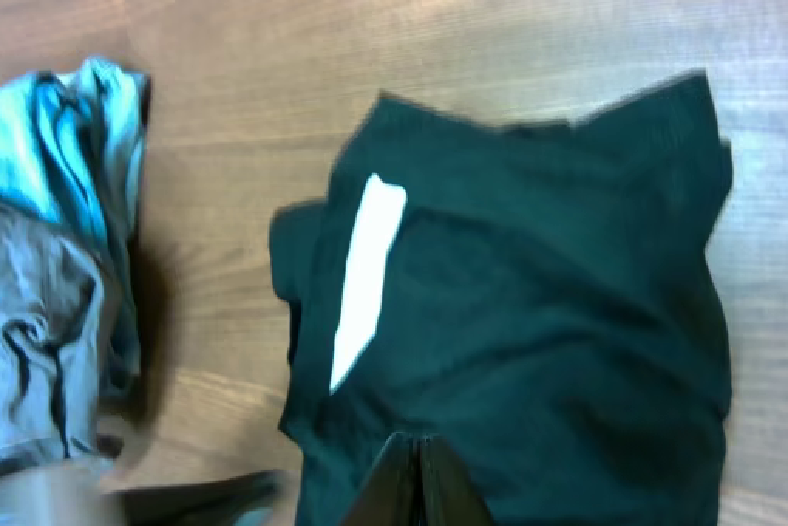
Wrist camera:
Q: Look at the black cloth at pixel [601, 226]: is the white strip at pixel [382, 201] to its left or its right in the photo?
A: left
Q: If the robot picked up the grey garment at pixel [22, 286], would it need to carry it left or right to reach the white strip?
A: right
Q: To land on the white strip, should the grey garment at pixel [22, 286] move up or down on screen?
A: up
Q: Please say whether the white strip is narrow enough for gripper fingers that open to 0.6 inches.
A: no
